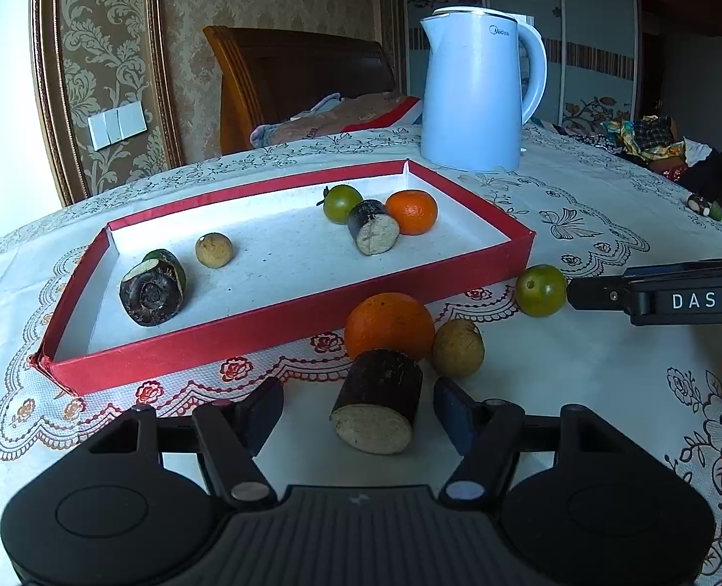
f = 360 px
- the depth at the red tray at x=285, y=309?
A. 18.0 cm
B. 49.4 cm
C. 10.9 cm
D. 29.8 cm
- A
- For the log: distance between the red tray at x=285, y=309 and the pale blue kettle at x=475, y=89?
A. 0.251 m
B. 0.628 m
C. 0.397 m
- C
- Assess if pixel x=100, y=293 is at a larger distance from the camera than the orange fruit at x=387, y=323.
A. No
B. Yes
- B
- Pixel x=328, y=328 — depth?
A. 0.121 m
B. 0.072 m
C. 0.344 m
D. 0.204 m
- D
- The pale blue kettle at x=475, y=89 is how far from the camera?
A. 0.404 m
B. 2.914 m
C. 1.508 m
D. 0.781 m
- A
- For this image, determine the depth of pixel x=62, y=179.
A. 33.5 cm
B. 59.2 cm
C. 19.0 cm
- B
